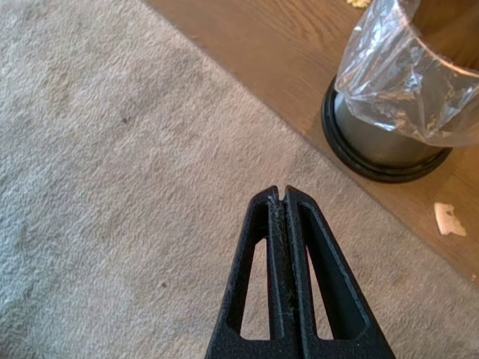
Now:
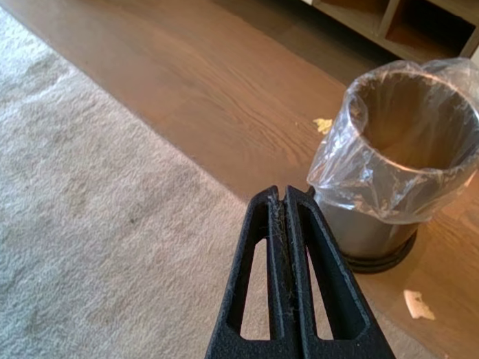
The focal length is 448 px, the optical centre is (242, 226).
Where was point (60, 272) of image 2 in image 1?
[47, 182]
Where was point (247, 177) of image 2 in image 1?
[259, 64]
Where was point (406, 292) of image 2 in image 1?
[437, 205]
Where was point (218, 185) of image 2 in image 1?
[225, 74]
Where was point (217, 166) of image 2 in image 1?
[223, 50]
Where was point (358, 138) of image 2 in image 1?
[406, 28]
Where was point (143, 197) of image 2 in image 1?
[136, 90]
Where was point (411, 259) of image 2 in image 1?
[447, 166]
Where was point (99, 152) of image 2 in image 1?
[81, 32]
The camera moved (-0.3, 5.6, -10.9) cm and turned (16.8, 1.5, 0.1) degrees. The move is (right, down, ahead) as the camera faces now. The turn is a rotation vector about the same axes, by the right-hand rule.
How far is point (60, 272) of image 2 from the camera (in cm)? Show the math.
Match in image 1: (47, 182)
Lens distortion: small
Corrected for the turn = (47, 182) rotated by (-16.8, -1.5, -0.1) degrees = (30, 315)
Parallax in y = 315 − 272 = 43 px
Pixels from centre = 315 − 226 = 89 px
Depth = (focal length × move down − pixels from centre × move ahead) ÷ parallax = (448 × 5.6 − 89 × (-10.9)) ÷ 43 = (2508.8 − (-970.1)) ÷ 43 = 3478.9 ÷ 43 = 80.9 cm
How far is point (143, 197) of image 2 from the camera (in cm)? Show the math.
Match in image 1: (136, 90)
Lens distortion: small
Corrected for the turn = (136, 90) rotated by (-16.8, -1.5, -0.1) degrees = (128, 225)
Parallax in y = 225 − 197 = 28 px
Pixels from centre = 225 − 226 = -1 px
Depth = (focal length × move down − pixels from centre × move ahead) ÷ parallax = (448 × 5.6 − (-1) × (-10.9)) ÷ 28 = (2508.8 − 10.9) ÷ 28 = 2497.9 ÷ 28 = 89.2 cm
